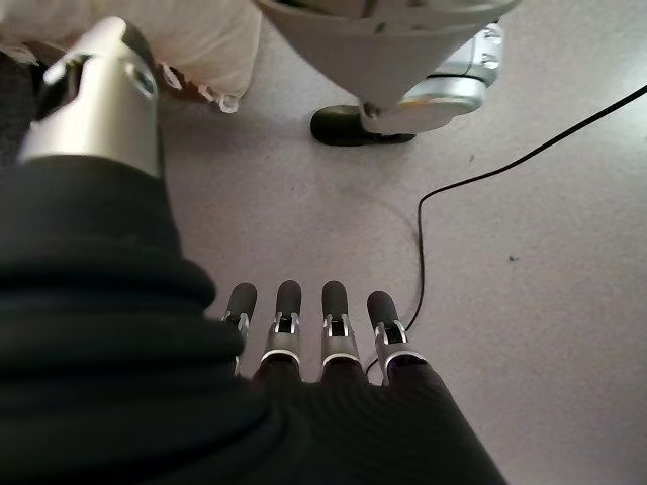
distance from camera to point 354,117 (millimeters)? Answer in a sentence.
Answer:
The camera sees point 354,117 at a depth of 527 mm.
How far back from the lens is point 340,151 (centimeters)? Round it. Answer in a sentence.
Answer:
The distance between the lens and point 340,151 is 58 cm.
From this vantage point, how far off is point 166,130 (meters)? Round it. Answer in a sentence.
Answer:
Relative to the camera, point 166,130 sits at a depth of 0.59 m.
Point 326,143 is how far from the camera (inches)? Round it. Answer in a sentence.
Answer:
The camera sees point 326,143 at a depth of 23 in.
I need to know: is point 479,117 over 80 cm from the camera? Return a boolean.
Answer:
False
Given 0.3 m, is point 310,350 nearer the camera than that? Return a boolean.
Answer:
False
